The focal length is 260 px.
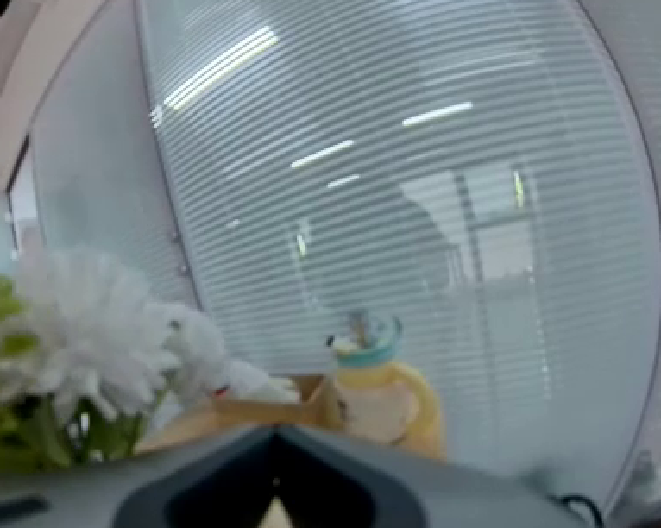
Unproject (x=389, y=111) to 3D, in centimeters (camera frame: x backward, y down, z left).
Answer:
(-48.3, -29.1, -11.9)

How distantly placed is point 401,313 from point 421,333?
0.193 feet

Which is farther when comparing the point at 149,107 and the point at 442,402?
the point at 149,107

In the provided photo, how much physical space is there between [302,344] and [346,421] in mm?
236

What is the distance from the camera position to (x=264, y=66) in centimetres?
53.0

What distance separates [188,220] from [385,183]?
0.492 meters

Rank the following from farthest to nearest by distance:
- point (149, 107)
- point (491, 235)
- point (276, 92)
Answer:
point (149, 107) → point (276, 92) → point (491, 235)

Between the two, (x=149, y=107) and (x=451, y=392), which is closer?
(x=451, y=392)

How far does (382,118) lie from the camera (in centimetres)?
48.9

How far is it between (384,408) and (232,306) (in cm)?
44.2

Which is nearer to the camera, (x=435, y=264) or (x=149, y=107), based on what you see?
(x=435, y=264)

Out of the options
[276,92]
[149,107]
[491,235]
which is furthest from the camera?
[149,107]

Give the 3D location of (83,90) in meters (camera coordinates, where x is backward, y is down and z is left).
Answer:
(-0.708, -0.796, 0.970)

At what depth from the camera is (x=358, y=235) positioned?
0.527 metres

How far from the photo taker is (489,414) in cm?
47.5

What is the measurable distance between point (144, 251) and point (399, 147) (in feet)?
2.439

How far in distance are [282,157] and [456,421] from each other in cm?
68.1

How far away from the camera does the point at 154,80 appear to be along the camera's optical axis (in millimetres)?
609

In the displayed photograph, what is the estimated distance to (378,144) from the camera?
0.498 m

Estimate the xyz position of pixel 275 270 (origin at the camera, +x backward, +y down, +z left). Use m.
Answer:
(-0.582, 0.012, 0.124)

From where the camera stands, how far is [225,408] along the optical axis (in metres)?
0.429

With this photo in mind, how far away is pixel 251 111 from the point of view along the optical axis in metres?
0.553

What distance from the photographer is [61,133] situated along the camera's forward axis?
30.58 inches
